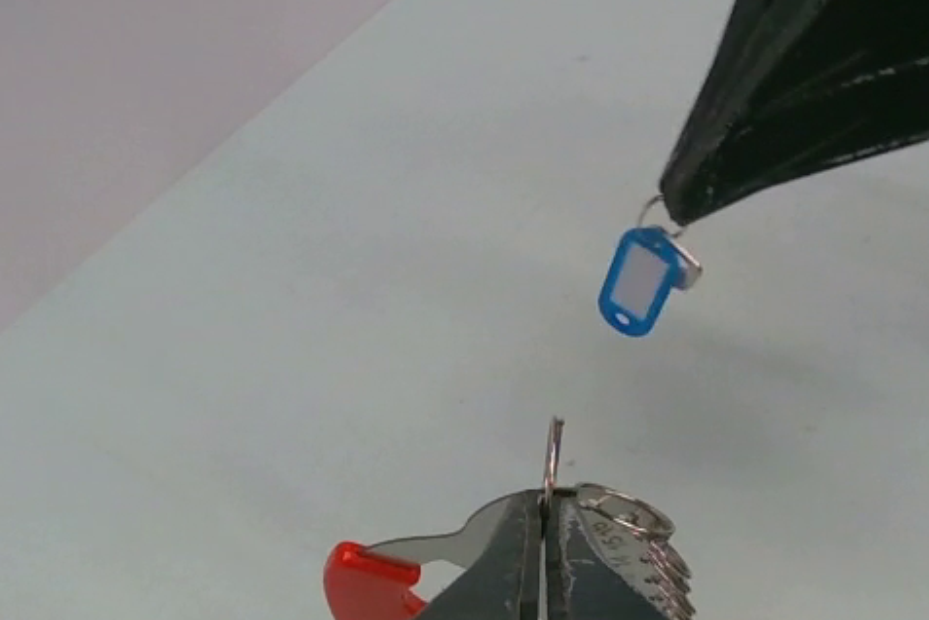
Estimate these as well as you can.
1. How far away does the blue-capped key sit from the point where this was shot (cm)?
23.5
2. check: width of the blue-capped key < 0.9 cm? Reply YES or NO.
NO
3. longest dimension the blue-capped key
In cm, please.
3.4
